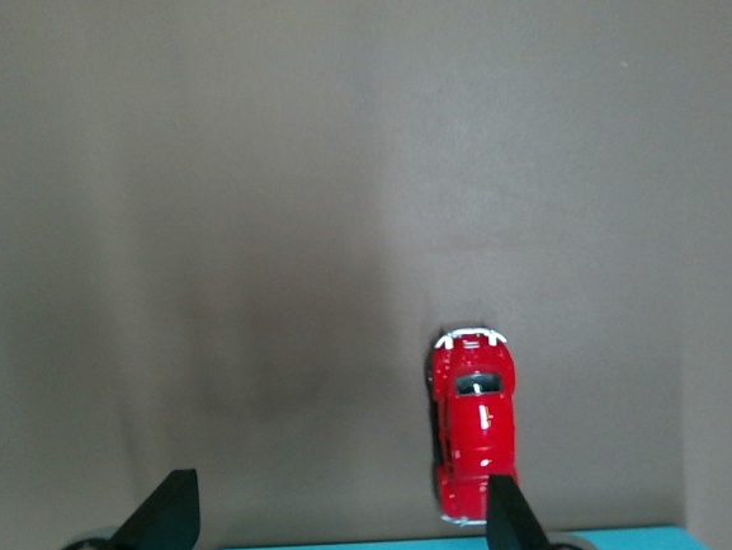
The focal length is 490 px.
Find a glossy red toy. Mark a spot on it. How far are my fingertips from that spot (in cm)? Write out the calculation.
Where the fingertips would meet: at (347, 485), depth ≈ 16.4 cm
Glossy red toy: at (471, 374), depth ≈ 25.7 cm
Ahead = object depth - fingertip depth = 25.7 - 16.4 = 9.3 cm
Right of the fingertips ≈ 5.9 cm
Down from the fingertips ≈ -2.5 cm
Total distance = √(ahead² + right² + down²) = √(9.3² + 5.9² + (-2.5)²) = 11.3 cm
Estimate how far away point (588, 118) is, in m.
0.26
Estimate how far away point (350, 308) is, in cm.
27.6
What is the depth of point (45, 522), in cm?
30.1
